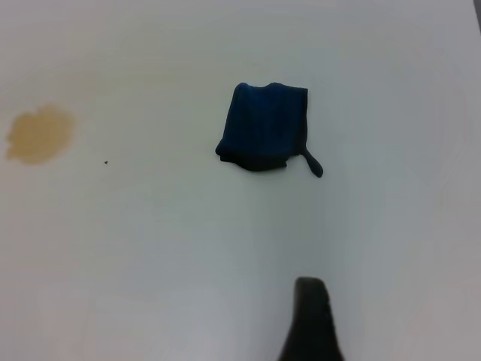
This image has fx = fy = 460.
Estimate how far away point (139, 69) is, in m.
0.64
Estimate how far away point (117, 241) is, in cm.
54.3
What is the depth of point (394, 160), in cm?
59.0
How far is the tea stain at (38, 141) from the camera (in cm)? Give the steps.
Physical span ≈ 8.9 cm
Edges: (31, 164), (50, 103)
Span in pixels = √((50 - 31)² + (164 - 103)²) = 64 px
Depth = focal length × physical span / span in pixels = 460 × 8.9 / 64 = 64.0 cm
